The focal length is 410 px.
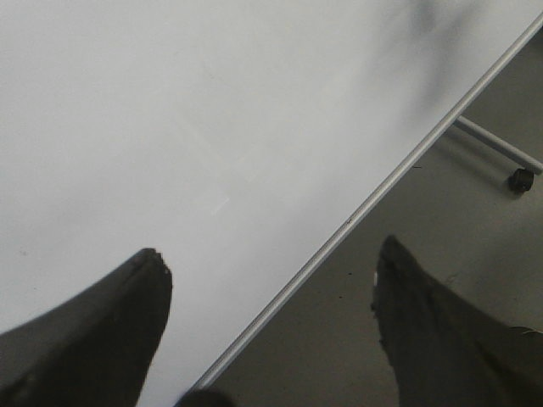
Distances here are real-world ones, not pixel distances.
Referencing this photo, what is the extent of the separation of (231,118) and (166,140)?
6.0 centimetres

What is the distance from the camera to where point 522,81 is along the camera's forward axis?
129.9 cm

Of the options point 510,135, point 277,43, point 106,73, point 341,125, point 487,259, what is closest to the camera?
point 106,73

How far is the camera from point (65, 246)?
0.31m

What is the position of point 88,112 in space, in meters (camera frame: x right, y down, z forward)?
(-0.130, -0.051, 0.298)

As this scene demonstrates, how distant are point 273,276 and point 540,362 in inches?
15.13

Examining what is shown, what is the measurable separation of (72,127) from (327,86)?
0.766ft

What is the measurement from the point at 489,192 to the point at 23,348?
1294mm

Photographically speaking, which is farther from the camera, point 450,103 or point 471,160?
point 471,160

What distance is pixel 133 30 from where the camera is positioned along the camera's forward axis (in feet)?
0.98

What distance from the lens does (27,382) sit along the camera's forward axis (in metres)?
0.06

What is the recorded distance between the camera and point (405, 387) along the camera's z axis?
0.10 m

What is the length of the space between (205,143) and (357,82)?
0.579 feet

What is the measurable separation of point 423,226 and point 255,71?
3.089ft

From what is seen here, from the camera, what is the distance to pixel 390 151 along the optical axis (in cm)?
48.6

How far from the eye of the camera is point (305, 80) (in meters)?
0.39

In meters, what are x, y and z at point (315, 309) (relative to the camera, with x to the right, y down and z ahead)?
(0.114, 0.333, 1.109)

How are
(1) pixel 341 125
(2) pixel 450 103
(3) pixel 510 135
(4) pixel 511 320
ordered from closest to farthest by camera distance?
(1) pixel 341 125, (2) pixel 450 103, (4) pixel 511 320, (3) pixel 510 135

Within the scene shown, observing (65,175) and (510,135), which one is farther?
(510,135)

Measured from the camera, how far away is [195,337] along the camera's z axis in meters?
0.41

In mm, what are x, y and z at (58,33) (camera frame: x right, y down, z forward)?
(-140, -99, 274)

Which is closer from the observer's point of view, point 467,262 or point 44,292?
point 44,292

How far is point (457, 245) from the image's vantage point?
113.1cm
